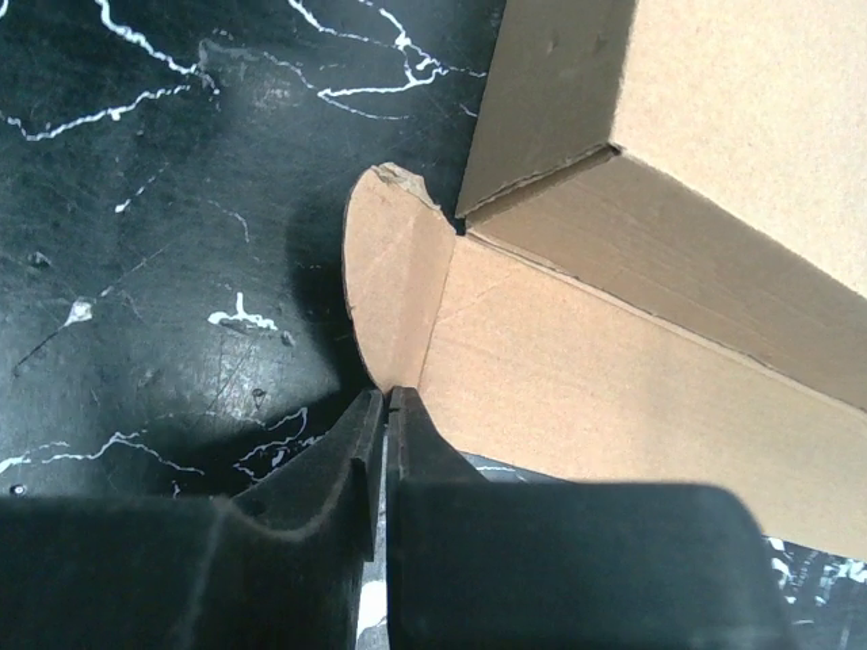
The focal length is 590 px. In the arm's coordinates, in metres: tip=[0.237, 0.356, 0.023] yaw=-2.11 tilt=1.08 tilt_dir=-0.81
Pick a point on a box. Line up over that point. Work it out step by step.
Box: at (695, 314)
Spot straight below the gripper: (374, 401)
Gap right in the image: about 0.106 m
Gap up in the image: about 0.027 m
Image right, in the arm's axes = (cos(yaw), sin(yaw)) = (cos(-2.11), sin(-2.11)) = (-0.513, -0.858)
Image up, in the arm's axes = (-sin(yaw), cos(yaw)) = (0.858, -0.513)
Move = gap right * image right + gap up * image up = 0.106 * (-0.513, -0.858) + 0.027 * (0.858, -0.513) = (-0.031, -0.105) m
Target = tip + move = (0.237, 0.356) + (-0.031, -0.105) = (0.206, 0.251) m
Distance to move = sqrt((-0.031)^2 + (-0.105)^2) = 0.109 m
Lined up before the move (within 0.02 m)? 0.109 >= 0.02, so no
